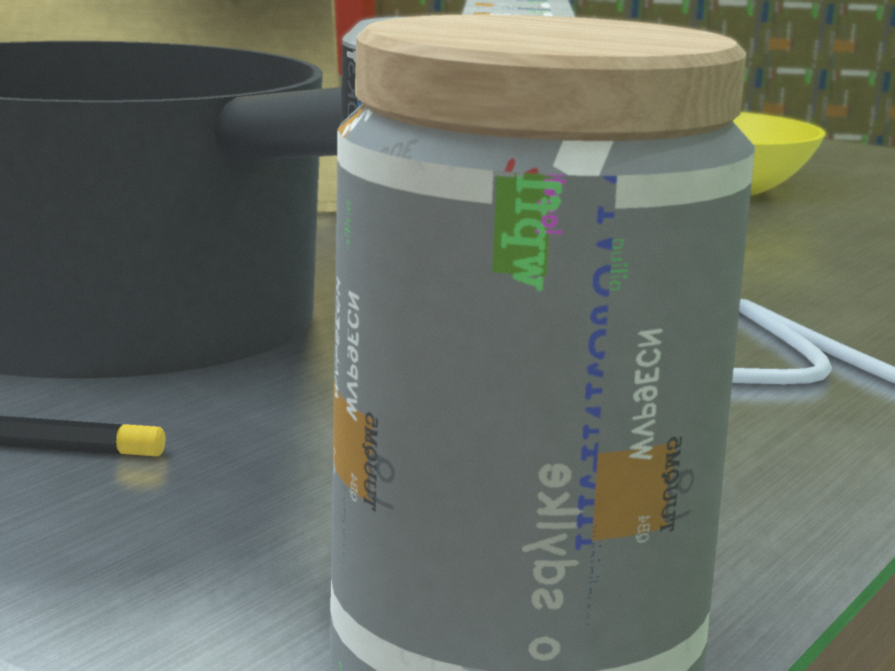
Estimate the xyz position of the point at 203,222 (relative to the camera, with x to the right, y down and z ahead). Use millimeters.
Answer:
(-83, -39, 521)

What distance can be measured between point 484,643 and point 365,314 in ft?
0.22

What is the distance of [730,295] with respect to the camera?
0.966 feet

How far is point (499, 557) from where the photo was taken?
28.8 centimetres

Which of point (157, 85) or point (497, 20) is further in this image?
point (157, 85)

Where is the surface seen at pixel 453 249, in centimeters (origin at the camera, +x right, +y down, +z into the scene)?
(0.1, -1.5, 27.4)

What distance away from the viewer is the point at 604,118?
267 millimetres

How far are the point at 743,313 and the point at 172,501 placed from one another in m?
0.28

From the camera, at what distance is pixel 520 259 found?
0.889 ft

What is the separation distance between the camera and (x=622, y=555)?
0.29 metres

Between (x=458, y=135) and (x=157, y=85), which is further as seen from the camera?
(x=157, y=85)

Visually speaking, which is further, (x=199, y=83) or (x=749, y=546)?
(x=199, y=83)

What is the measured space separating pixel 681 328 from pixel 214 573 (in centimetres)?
15.6

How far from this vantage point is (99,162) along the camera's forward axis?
500mm

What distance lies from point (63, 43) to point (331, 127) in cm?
21.9

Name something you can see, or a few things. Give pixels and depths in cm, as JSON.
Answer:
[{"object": "jar", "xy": [533, 342], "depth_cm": 27.5}]

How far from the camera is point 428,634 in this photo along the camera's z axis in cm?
29.8

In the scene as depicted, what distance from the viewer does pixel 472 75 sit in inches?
10.53
